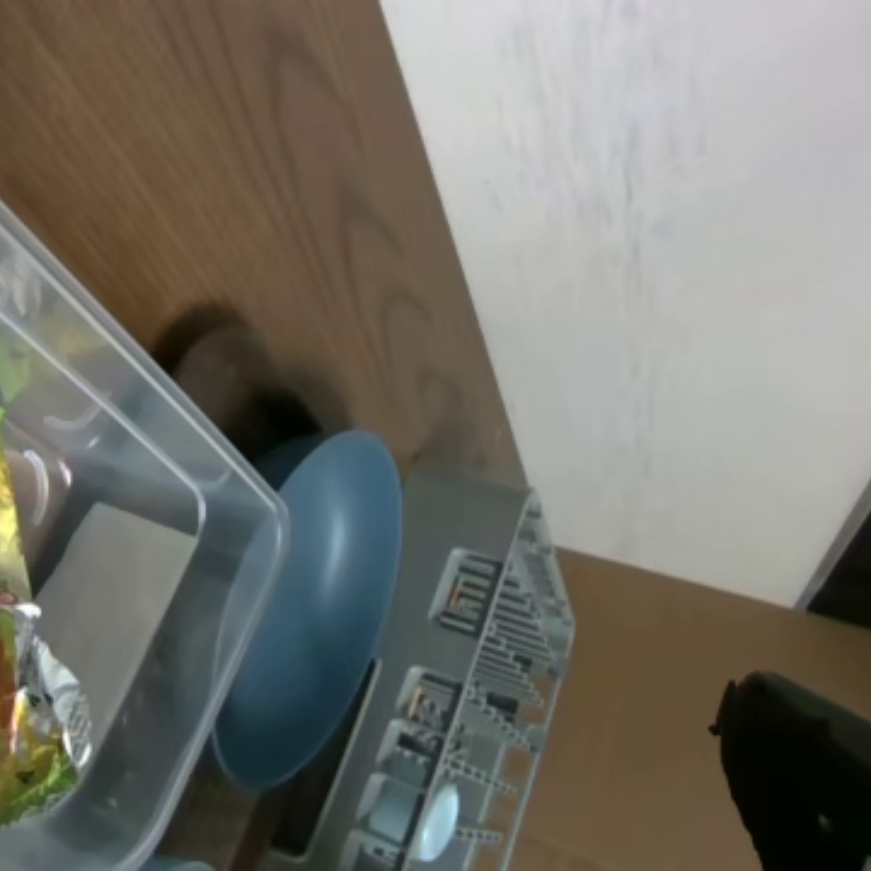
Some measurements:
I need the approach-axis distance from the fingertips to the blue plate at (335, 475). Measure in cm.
34.8 centimetres
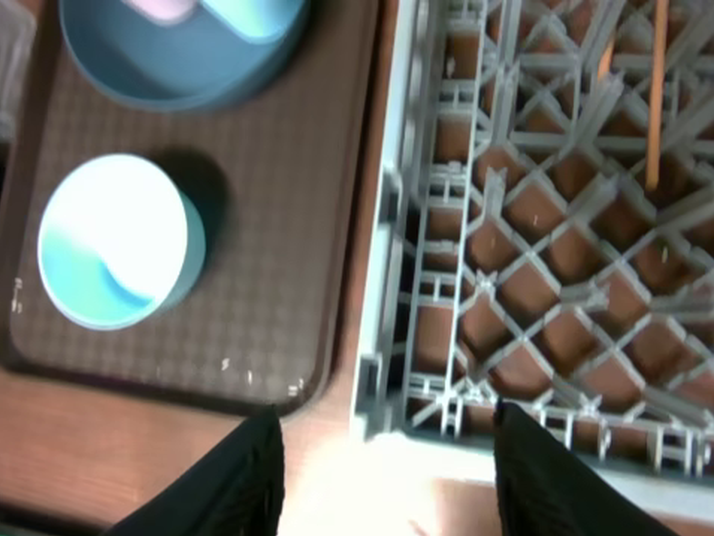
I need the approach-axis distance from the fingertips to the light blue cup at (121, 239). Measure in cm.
28.0 centimetres
